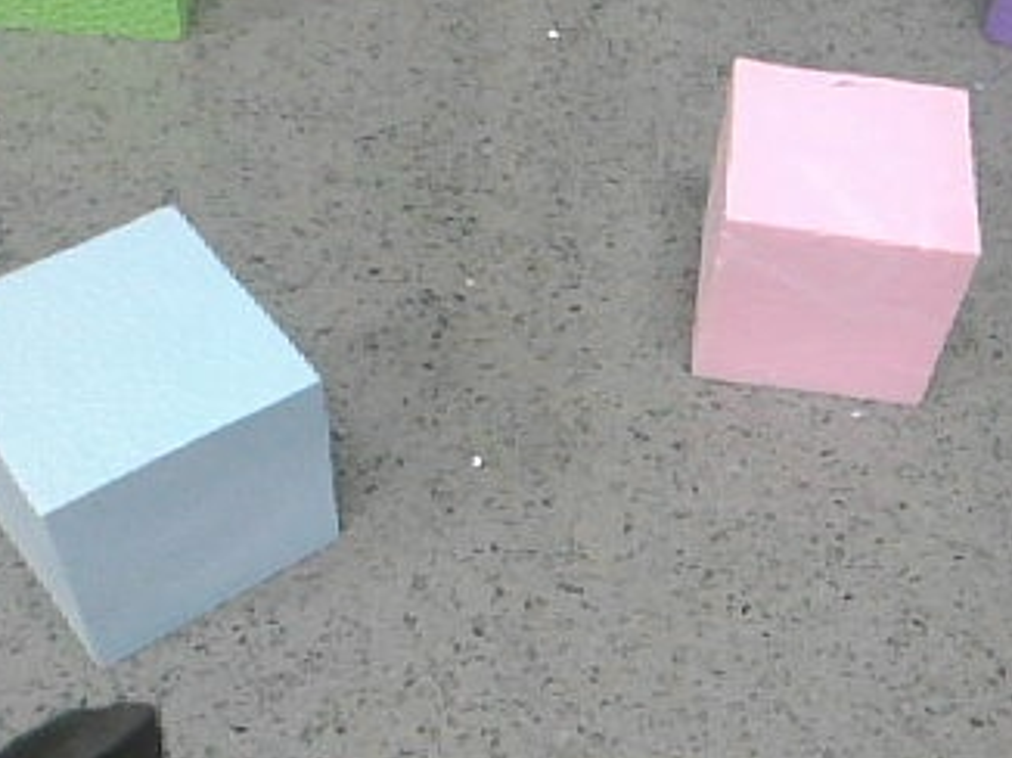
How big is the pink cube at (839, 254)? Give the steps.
Physical size ≈ 8.0 cm
Opposite edges: (821, 390), (864, 79)
Apparent size = √((864 − 821)² + (390 − 79)²) = 314 px
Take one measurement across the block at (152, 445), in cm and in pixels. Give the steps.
Physical size ≈ 8.2 cm
Opposite edges: (53, 256), (231, 594)
Apparent size = √((231 − 53)² + (594 − 256)²) = 382 px
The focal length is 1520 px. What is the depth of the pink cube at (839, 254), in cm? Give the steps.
Depth = focal length × physical size / apparent size = 1520 × 8.0 / 314 = 38.7 cm
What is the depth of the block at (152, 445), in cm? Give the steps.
Depth = focal length × physical size / apparent size = 1520 × 8.2 / 382 = 32.6 cm
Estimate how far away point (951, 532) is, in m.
0.39
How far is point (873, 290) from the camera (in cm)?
37.3
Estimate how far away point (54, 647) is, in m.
0.34
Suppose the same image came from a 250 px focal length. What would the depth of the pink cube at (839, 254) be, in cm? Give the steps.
Depth = focal length × physical size / apparent size = 250 × 8.0 / 314 = 6.4 cm
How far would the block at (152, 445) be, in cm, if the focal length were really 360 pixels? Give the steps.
Depth = focal length × physical size / apparent size = 360 × 8.2 / 382 = 7.7 cm
